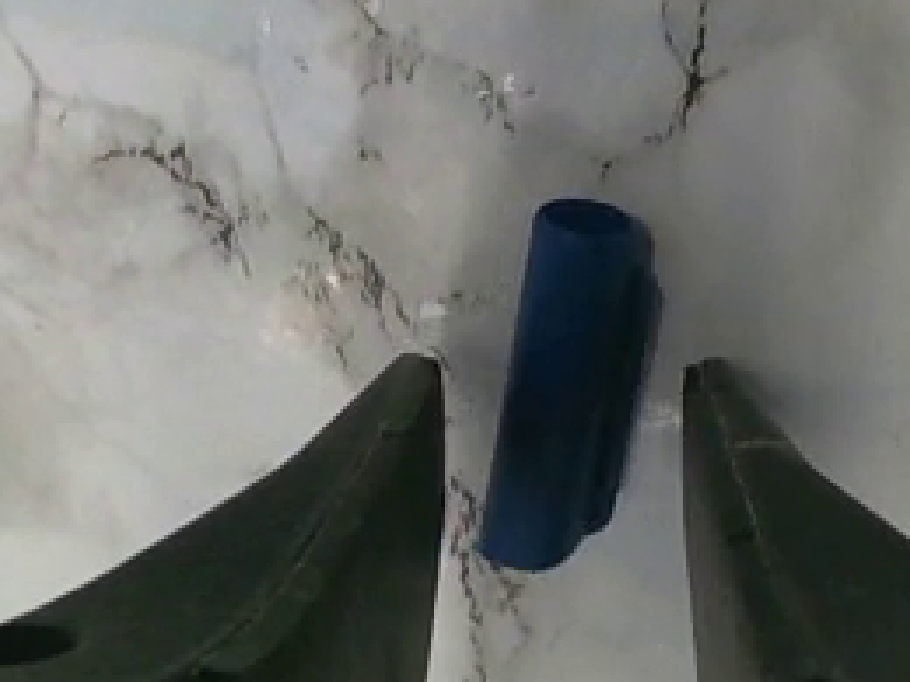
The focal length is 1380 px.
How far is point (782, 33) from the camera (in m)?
0.137
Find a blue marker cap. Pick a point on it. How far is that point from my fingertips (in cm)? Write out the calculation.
Where the fingertips would meet: at (566, 392), depth ≈ 14.9 cm
Blue marker cap: at (589, 274), depth ≈ 14.2 cm
Forward = object depth - fingertip depth = 14.2 - 14.9 = -0.7 cm
Right of the fingertips ≈ 0.3 cm
Down from the fingertips ≈ -1.3 cm
Straight-line distance = √(forward² + right² + down²) = √((-0.7)² + 0.3² + (-1.3)²) = 1.5 cm
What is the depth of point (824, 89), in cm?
13.8
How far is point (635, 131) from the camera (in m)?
0.144
